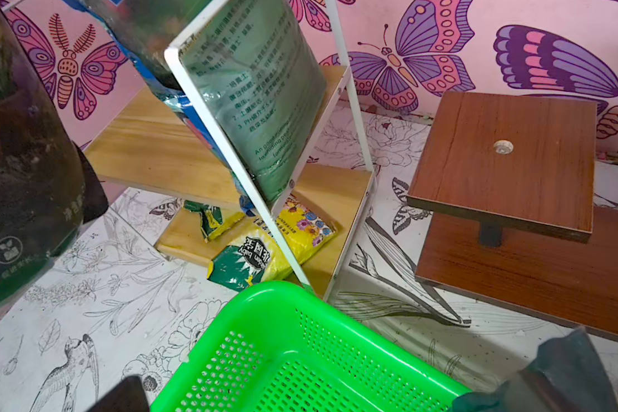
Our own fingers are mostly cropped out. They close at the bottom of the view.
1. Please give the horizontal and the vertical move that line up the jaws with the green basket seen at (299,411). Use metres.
0.035 to the left, then 0.307 down
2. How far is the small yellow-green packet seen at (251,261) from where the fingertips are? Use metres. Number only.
0.397
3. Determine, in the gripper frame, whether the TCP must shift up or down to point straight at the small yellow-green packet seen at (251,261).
down
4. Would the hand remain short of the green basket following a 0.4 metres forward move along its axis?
no
